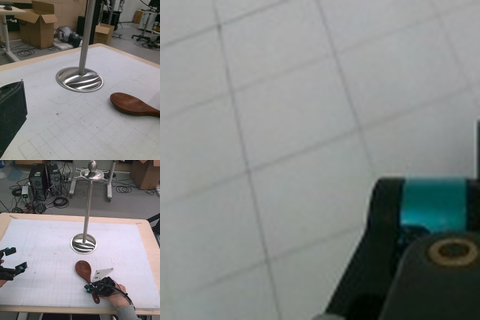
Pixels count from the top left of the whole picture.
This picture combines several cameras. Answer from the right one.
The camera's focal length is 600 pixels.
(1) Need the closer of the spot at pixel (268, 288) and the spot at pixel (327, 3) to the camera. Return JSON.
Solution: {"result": "spot at pixel (268, 288)"}
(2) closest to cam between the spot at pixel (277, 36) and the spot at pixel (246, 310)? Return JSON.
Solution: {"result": "spot at pixel (246, 310)"}
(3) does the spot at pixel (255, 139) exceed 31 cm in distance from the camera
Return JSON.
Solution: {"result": false}
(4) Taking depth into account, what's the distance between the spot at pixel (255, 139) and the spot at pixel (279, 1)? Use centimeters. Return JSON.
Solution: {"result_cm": 3.5}
